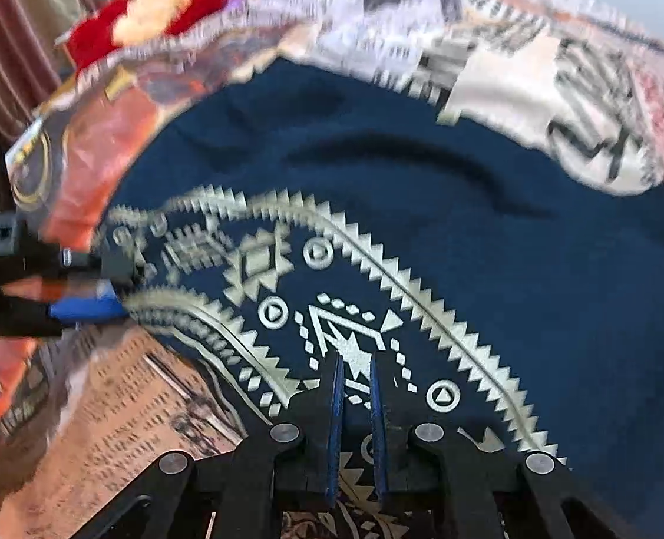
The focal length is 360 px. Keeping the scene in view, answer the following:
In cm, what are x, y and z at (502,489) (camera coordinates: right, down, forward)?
(3.6, 4.7, 6.1)

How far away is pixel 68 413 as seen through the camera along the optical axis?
6.99 inches

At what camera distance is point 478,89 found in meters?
0.243

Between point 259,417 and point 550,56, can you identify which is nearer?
point 259,417

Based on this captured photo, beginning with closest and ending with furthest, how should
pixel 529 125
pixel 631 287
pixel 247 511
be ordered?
pixel 247 511, pixel 631 287, pixel 529 125

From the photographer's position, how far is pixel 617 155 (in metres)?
0.201

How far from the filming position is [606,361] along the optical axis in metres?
0.120

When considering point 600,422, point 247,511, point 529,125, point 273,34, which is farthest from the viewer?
point 273,34

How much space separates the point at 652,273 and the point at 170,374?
0.854 feet

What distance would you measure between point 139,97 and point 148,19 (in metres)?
0.273

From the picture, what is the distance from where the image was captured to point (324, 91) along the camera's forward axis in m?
0.263

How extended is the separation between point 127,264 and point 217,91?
0.187m

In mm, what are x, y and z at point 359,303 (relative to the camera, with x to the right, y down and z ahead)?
(11, 14, 145)

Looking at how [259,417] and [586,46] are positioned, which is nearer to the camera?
[259,417]

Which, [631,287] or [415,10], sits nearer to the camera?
[631,287]

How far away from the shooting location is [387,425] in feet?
0.269

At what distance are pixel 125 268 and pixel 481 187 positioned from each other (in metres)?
0.202

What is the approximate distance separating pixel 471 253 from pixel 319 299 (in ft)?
0.238

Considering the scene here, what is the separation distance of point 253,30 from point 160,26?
0.203 metres

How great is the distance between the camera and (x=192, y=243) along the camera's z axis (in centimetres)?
18.2

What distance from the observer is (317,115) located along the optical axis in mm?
256

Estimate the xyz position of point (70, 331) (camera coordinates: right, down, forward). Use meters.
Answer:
(-0.216, 0.051, 0.238)

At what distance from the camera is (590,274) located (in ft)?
0.470
